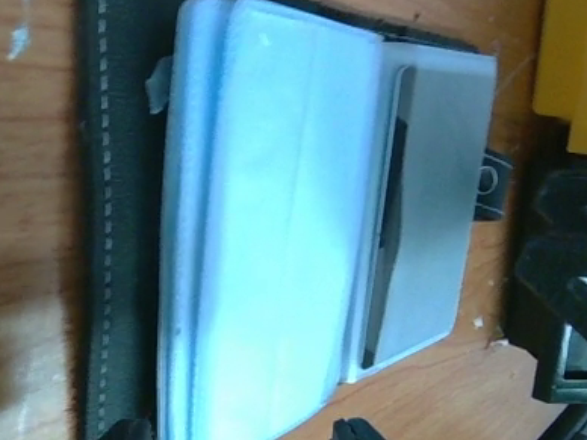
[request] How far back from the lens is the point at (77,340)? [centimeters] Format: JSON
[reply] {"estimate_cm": 10}
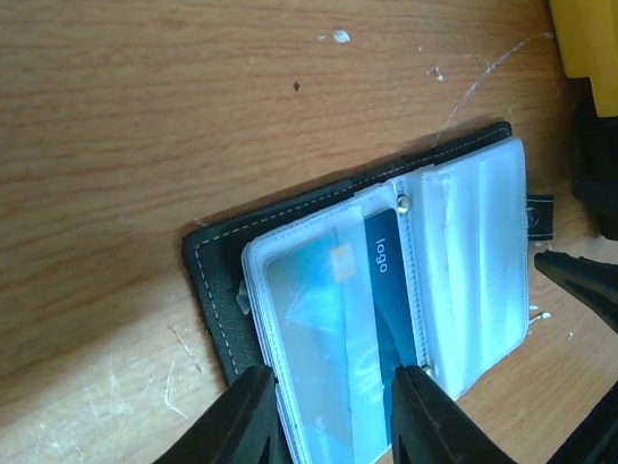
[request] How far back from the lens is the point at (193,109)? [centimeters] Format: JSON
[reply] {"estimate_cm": 11}
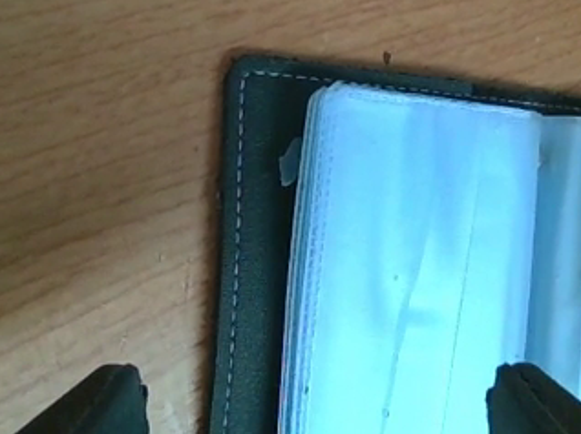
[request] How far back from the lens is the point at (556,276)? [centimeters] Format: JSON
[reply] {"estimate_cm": 17}
